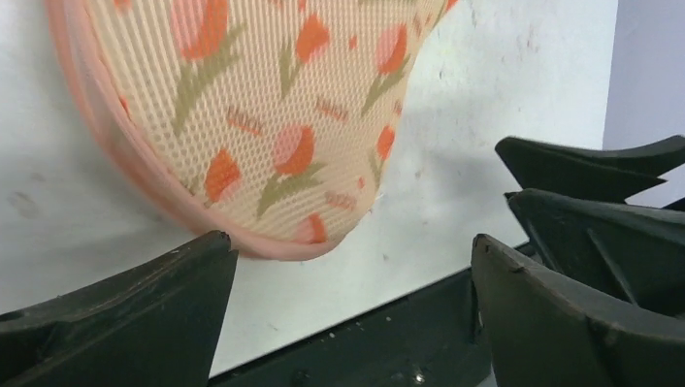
Prompt: What depth does the camera see the point at (535,364) at?
Response: 3.5 in

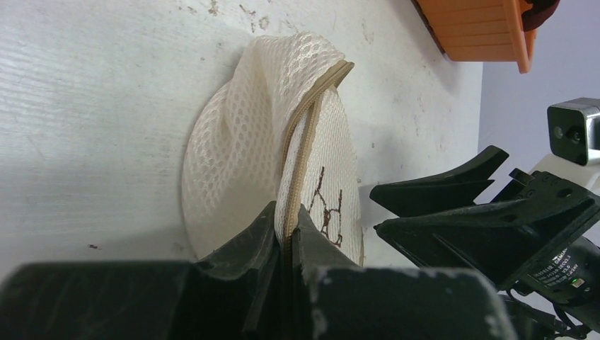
Prompt: What depth does the camera see the point at (194,145) at?
Response: 6.3 in

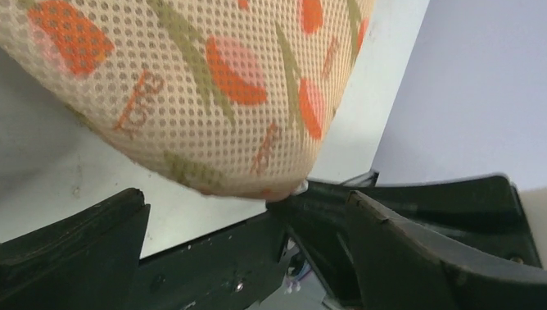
Prompt: What depth does the camera see the point at (275,306) at?
Response: 20.4 in

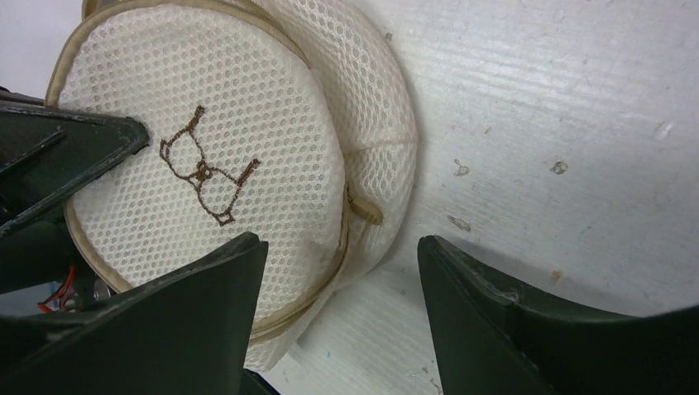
Prompt: What depth does the camera see the point at (565,312) at?
Response: 2.7 in

